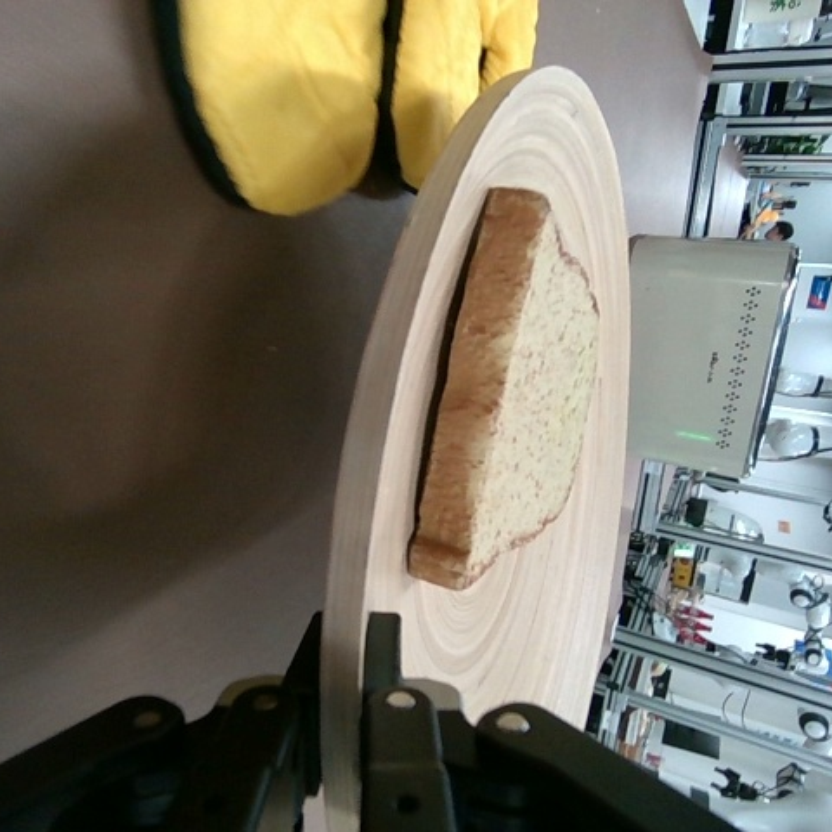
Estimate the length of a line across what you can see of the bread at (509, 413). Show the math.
Physical size ~ 9.6 cm
Endpoints: (481, 574), (547, 206)
Size in the image = sqrt((547 - 481)**2 + (574 - 206)**2) = 374 px
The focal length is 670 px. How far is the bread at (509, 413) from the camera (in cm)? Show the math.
Depth = focal length * physical size / size in the image = 670 * 9.6 / 374 = 17.2 cm
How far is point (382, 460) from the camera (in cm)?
13.0
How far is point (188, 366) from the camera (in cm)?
19.5
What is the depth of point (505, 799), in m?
0.106
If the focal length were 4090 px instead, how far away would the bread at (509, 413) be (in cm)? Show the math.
Depth = focal length * physical size / size in the image = 4090 * 9.6 / 374 = 105.0 cm
